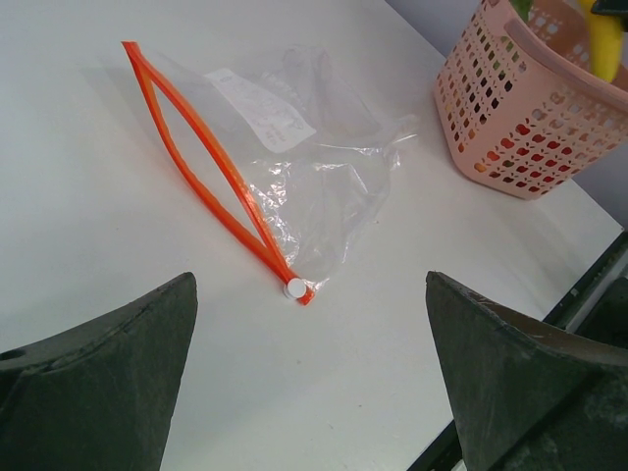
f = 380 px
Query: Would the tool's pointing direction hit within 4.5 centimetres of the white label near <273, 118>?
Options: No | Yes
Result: No
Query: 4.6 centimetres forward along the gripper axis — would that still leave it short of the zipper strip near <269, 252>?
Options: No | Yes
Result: Yes
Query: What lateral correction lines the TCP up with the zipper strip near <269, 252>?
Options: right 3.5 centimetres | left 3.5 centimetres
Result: left 3.5 centimetres
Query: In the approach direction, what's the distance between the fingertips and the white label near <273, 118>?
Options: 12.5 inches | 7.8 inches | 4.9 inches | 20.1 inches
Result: 7.8 inches
